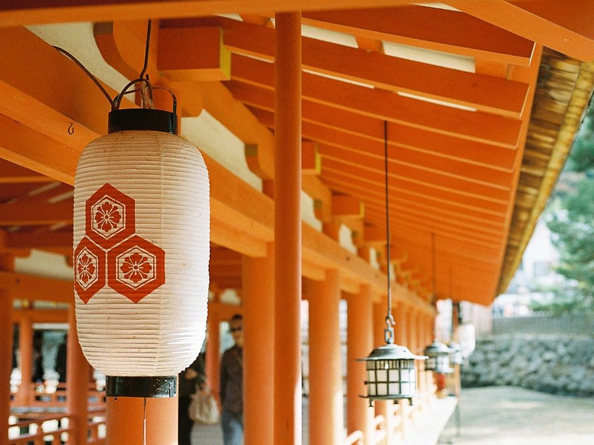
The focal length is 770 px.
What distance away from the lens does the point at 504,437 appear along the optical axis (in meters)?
13.3

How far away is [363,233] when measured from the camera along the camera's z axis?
28.0 ft

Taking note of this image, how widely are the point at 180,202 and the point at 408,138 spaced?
259 cm

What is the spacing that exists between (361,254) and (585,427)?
8930 mm

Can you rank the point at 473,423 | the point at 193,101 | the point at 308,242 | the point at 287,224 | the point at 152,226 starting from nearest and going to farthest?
the point at 152,226
the point at 287,224
the point at 193,101
the point at 308,242
the point at 473,423

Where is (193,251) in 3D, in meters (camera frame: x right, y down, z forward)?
(-0.31, 0.09, 2.26)

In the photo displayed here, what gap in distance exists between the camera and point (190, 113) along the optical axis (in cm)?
353

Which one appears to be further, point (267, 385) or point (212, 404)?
point (212, 404)

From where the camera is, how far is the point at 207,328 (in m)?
14.7

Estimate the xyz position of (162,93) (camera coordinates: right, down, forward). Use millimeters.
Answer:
(-568, -546, 3230)

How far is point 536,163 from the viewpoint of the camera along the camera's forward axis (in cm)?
445

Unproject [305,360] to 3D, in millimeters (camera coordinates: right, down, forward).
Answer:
(229, 3656, 20296)

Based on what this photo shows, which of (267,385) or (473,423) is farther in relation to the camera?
(473,423)

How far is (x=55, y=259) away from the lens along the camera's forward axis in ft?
29.1

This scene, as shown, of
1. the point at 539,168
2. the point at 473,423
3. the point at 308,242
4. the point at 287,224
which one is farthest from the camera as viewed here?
the point at 473,423

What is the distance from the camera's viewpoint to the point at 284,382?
2.75 metres

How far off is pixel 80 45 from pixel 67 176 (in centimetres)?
61

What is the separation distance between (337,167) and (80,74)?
3.39 meters

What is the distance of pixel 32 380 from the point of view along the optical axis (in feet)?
51.7

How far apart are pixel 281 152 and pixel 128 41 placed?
774 mm

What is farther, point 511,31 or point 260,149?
point 260,149

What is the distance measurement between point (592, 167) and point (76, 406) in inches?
768

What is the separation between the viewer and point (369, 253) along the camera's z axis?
28.2ft
